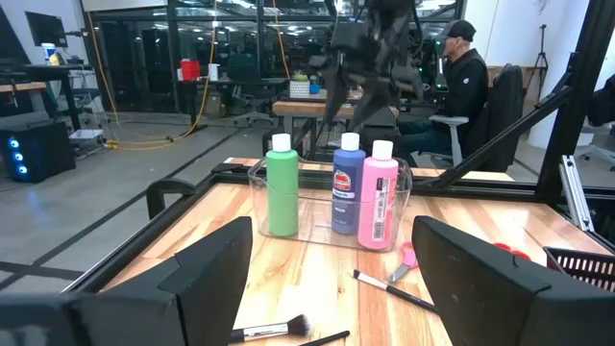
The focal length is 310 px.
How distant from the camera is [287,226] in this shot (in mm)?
505

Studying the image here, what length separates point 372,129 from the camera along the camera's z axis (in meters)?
0.627

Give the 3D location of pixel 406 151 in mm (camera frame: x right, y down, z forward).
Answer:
(667, -169, 2134)

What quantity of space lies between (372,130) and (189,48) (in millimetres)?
4642

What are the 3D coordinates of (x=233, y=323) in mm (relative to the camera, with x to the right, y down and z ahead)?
(-21, 41, 86)

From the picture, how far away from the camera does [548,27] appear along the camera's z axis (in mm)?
3760

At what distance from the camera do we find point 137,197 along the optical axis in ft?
8.268

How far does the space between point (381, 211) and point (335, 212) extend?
0.221 ft

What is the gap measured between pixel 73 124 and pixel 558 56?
575.3 cm

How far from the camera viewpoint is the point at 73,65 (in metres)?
3.267

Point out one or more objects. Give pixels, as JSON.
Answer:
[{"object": "clear bin", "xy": [260, 183]}]

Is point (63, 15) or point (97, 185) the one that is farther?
point (63, 15)

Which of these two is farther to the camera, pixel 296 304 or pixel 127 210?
pixel 127 210

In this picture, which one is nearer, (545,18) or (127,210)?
(127,210)

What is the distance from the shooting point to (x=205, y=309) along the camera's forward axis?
6.7cm

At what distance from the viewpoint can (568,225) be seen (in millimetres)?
567

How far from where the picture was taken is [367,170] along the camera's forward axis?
44.3cm

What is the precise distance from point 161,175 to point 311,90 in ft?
5.760
